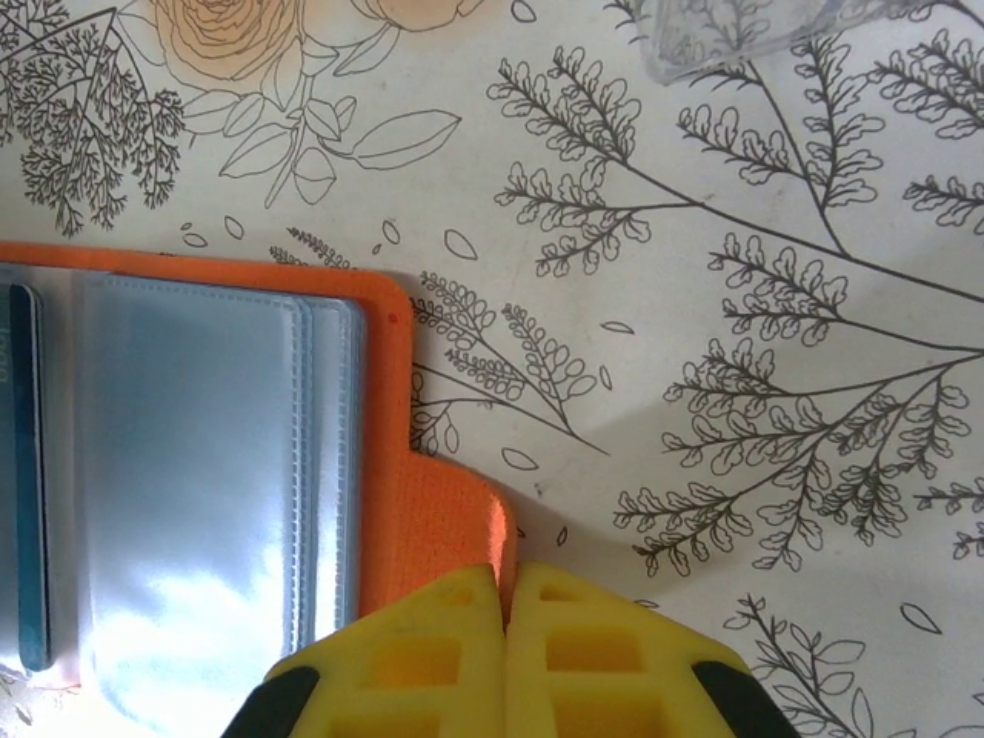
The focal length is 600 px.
> Please find the distance between the blue credit card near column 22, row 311 and the gripper's fingertips. Use cm. Return JSON.
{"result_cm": 11.1}
